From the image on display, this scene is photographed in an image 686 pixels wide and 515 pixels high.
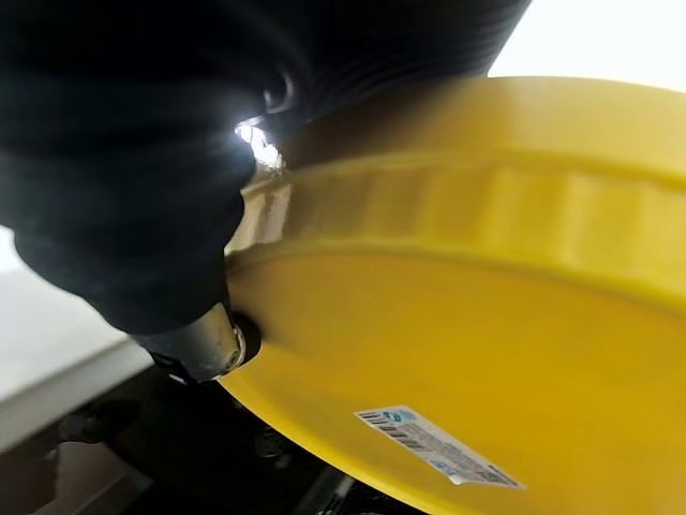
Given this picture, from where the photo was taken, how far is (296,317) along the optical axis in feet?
0.301

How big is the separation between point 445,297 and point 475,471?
111 millimetres

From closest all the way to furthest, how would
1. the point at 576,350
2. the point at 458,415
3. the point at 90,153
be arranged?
the point at 90,153 → the point at 576,350 → the point at 458,415

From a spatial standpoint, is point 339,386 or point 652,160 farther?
point 339,386

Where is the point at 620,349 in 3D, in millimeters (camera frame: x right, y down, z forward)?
(59, 15, 69)

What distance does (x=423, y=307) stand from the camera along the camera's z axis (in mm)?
74

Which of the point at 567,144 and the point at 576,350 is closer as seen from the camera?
the point at 567,144

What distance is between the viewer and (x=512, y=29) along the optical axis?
66 millimetres

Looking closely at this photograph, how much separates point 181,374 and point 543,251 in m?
0.082

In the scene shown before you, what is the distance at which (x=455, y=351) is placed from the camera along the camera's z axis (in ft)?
0.279

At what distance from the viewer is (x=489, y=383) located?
0.092m

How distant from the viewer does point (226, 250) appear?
0.256 feet

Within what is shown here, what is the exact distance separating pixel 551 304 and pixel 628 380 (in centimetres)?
3.4

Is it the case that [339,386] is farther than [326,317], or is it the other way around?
[339,386]

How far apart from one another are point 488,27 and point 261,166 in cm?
5.0

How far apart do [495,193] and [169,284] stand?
2.21 inches

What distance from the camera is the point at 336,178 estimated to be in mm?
63

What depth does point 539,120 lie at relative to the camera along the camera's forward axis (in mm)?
53

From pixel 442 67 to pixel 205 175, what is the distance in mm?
49

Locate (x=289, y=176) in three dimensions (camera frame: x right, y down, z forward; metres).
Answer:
(-0.008, -0.020, 0.069)

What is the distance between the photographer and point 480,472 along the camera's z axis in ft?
0.460

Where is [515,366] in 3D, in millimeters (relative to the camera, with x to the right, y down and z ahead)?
(46, 22, 84)

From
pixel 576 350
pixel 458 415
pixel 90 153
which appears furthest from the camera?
pixel 458 415
